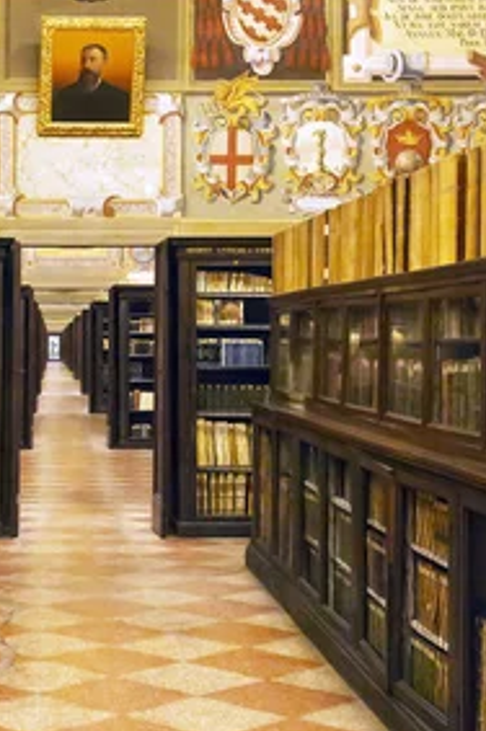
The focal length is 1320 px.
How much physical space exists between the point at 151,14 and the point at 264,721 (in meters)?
6.74

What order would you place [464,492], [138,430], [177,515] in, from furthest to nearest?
[138,430] > [177,515] > [464,492]

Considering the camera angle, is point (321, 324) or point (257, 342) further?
point (257, 342)

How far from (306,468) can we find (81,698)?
78.0 inches

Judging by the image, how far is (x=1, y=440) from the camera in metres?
9.59

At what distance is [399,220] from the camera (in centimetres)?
504

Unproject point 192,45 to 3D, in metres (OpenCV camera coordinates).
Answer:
(-0.39, -2.44, 10.14)

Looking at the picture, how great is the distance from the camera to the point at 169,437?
979 centimetres

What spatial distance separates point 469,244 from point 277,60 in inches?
249

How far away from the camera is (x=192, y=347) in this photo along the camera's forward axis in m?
9.79

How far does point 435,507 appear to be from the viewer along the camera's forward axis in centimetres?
425

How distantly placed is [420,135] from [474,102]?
497 mm

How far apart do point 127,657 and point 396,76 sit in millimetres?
5907

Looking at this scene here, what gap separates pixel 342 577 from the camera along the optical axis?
5.63 meters

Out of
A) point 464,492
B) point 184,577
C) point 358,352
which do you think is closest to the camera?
point 464,492

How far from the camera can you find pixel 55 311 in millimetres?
37848

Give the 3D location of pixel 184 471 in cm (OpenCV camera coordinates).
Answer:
(-43, 79, 981)

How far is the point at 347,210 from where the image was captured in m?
5.95

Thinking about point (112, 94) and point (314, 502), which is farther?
point (112, 94)

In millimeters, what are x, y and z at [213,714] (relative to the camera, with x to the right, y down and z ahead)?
(-110, 1295, 4852)

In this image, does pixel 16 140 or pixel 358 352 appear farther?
pixel 16 140

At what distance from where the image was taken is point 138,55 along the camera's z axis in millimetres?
10084

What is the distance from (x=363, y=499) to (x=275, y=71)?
18.7ft
